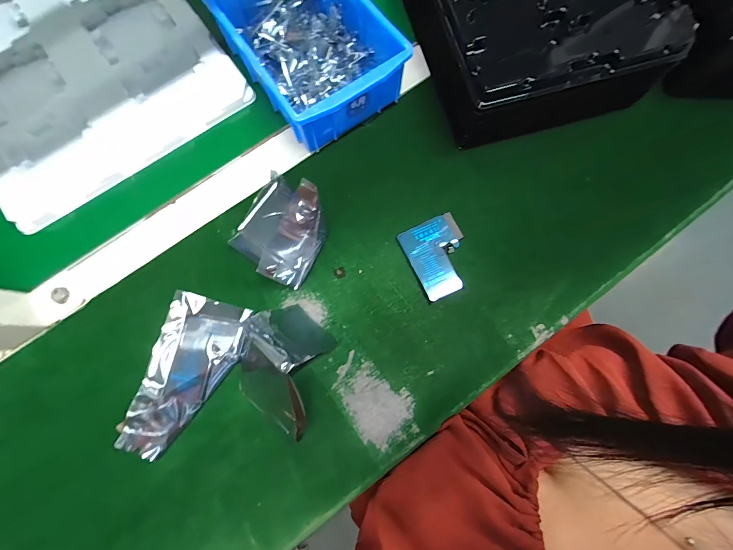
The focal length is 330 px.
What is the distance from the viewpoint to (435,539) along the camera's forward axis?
0.229 meters

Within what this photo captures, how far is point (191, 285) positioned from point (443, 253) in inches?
9.88

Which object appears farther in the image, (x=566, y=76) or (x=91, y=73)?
(x=91, y=73)

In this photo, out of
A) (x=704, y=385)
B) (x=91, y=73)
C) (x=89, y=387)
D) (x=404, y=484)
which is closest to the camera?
(x=704, y=385)

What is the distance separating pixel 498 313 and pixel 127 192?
440 mm

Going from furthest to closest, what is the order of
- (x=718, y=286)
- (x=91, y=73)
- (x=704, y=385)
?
(x=718, y=286) > (x=91, y=73) > (x=704, y=385)

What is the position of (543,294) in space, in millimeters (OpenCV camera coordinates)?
(174, 19, 321)

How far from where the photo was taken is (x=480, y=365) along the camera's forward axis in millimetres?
307

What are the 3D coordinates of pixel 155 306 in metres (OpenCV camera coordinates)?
(-0.208, 0.031, 0.323)

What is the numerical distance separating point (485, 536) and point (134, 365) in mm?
330

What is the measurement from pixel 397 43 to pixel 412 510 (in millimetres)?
408

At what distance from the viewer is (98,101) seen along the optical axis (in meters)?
0.365

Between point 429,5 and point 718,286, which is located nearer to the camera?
point 429,5

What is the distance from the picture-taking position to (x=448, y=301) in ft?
1.039

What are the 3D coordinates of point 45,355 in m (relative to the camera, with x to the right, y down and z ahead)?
(-0.308, 0.078, 0.314)

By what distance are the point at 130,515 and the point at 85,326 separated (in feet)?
0.583

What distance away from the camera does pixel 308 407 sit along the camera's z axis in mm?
300

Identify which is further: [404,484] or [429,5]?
[429,5]

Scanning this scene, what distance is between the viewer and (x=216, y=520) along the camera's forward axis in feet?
0.927

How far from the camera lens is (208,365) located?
1.001 ft

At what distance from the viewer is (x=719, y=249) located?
40.7 centimetres

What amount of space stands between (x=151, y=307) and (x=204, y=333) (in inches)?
2.54

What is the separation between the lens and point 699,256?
0.451 metres
